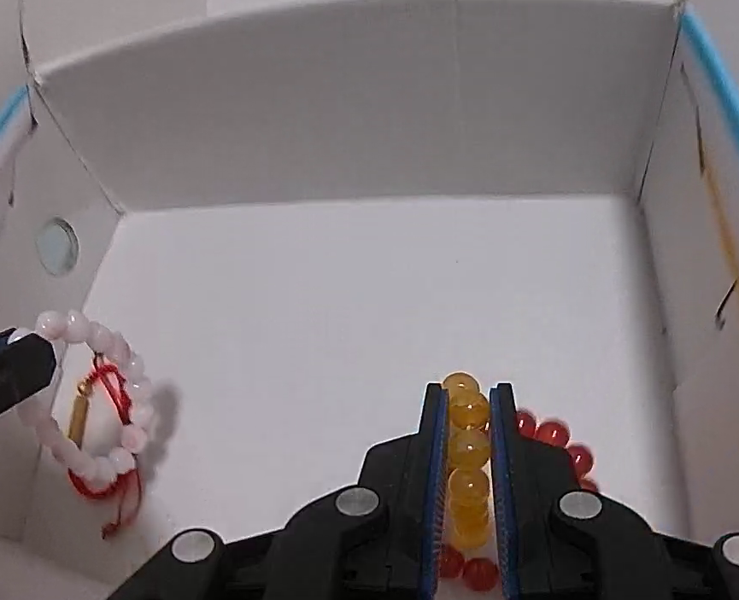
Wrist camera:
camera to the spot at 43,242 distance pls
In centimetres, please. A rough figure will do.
Depth: 27 cm.
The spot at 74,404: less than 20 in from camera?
yes
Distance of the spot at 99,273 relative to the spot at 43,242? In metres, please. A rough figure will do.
About 0.05 m.
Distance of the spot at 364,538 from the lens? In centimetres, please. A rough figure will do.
Its depth is about 7 cm.
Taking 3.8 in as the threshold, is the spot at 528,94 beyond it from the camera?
yes
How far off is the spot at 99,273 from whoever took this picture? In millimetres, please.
About 310 mm from the camera.
